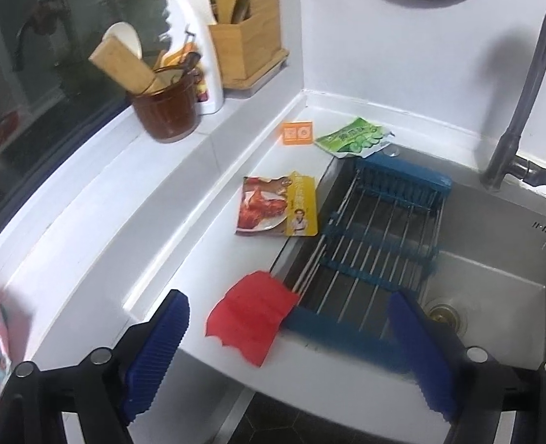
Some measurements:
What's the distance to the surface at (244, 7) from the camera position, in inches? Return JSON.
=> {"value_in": 14.4}
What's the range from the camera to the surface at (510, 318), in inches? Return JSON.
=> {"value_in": 19.5}
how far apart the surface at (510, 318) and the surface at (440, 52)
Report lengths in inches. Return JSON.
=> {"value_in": 23.4}
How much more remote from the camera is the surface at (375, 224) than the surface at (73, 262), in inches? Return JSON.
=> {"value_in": 9.6}
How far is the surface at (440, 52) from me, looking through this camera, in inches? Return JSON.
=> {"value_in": 17.5}
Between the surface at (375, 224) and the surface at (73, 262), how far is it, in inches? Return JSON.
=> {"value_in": 19.6}
